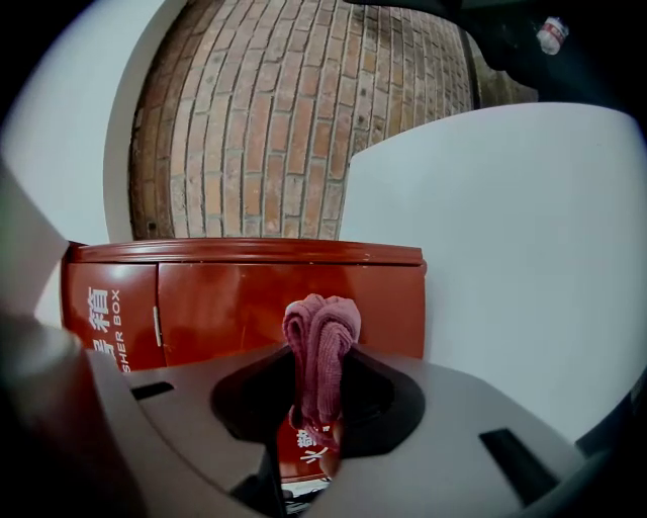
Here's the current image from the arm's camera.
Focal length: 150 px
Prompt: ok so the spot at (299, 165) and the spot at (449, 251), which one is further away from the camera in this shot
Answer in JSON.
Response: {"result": "spot at (299, 165)"}

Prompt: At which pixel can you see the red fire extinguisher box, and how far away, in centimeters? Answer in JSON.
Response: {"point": [243, 294], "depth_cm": 11.8}

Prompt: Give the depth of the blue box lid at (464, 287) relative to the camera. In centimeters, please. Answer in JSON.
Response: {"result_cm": null}

